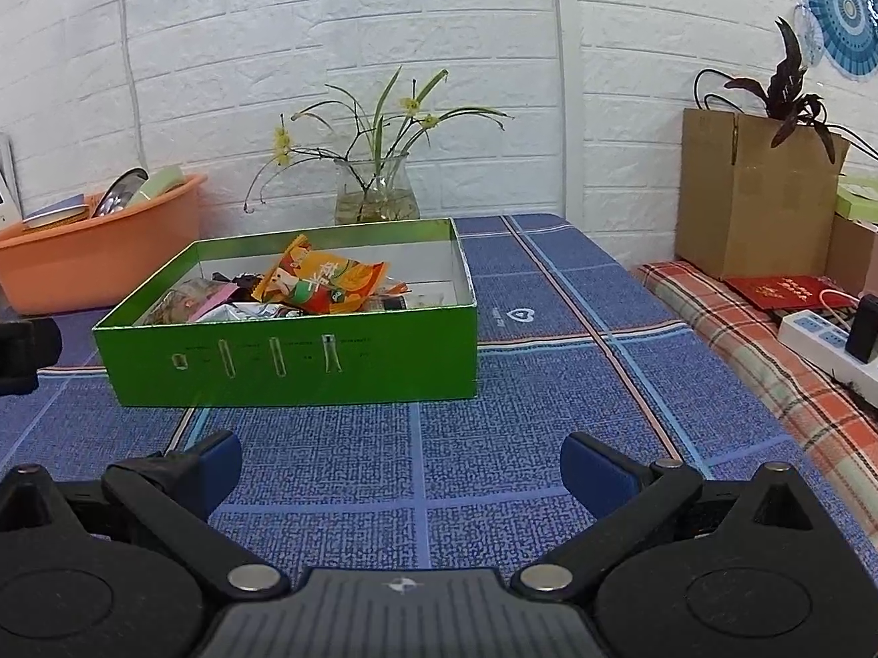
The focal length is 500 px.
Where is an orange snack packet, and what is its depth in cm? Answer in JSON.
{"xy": [319, 282], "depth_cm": 39.0}
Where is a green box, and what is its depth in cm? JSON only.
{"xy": [415, 354], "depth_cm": 31.6}
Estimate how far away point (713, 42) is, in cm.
62.2
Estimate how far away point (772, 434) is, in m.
0.25
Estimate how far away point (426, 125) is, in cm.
58.2
